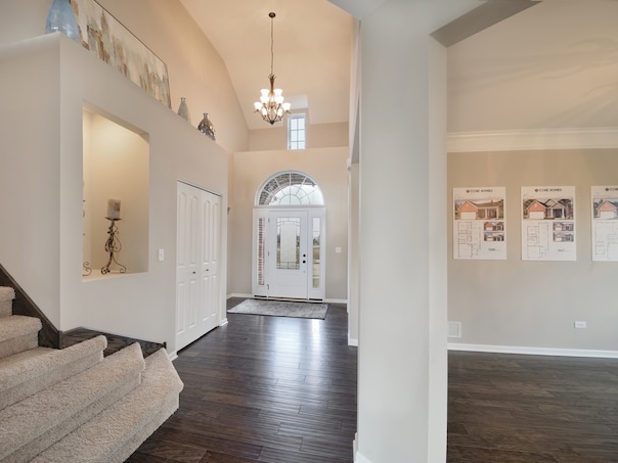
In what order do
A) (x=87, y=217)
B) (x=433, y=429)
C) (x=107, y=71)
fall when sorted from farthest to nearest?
1. (x=87, y=217)
2. (x=107, y=71)
3. (x=433, y=429)

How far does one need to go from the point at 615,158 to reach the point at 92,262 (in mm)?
6288

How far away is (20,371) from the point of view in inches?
57.7

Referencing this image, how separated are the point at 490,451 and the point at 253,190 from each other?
18.9ft

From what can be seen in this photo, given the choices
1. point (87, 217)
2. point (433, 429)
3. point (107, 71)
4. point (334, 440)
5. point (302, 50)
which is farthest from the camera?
point (302, 50)

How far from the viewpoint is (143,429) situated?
5.62ft

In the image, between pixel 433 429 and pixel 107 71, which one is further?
pixel 107 71

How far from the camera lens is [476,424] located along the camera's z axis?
1.93 metres

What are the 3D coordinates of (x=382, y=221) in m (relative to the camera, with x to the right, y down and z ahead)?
(0.42, -0.06, 1.42)

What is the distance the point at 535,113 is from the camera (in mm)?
2852

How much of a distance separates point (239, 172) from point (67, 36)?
14.0ft

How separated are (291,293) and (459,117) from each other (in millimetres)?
4600

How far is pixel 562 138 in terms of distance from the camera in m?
3.08

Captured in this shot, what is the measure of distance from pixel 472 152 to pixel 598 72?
1.18 metres

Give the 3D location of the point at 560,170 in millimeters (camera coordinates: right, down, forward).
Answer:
(3166, -773, 3123)

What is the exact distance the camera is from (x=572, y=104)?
2.68m

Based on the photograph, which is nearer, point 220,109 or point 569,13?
point 569,13

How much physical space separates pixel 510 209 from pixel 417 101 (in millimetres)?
2791

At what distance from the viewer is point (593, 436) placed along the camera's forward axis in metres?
1.83

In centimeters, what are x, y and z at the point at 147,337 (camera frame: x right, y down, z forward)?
(-173, 114, 265)

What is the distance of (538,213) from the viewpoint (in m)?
3.16

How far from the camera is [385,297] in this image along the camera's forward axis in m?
1.40

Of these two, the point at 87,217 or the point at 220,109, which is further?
the point at 220,109
